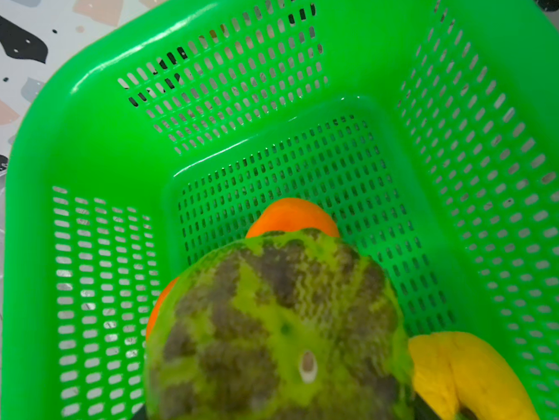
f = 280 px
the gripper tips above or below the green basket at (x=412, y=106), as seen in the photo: Below
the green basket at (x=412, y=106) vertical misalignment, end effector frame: 0.07 metres up
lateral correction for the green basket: Right
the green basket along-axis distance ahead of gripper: 0.13 metres
